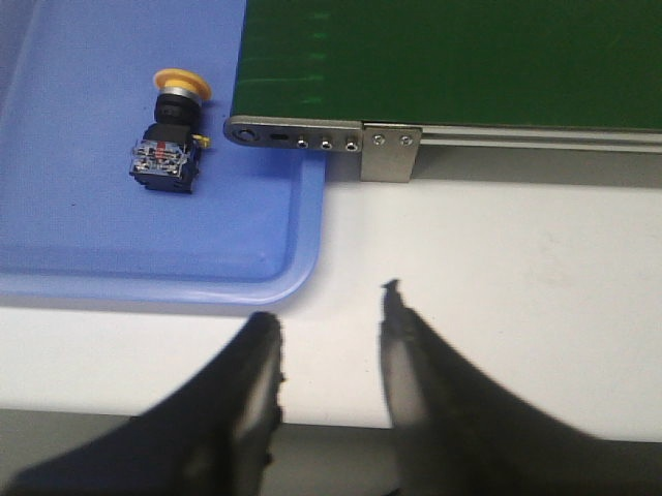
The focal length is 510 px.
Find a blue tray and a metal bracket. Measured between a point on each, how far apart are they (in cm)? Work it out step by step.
Blue tray: at (86, 233), depth ≈ 33.8 cm
Metal bracket: at (389, 145), depth ≈ 30.0 cm
Difference across the image ≈ 20.3 cm
Depth difference = 33.8 - 30.0 = 3.8 cm
Distance = √(difference across the image² + depth difference²) = √(20.3² + 3.8²) = 20.7 cm
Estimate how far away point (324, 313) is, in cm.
31.6
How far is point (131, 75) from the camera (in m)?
0.379
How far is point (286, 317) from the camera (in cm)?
31.5
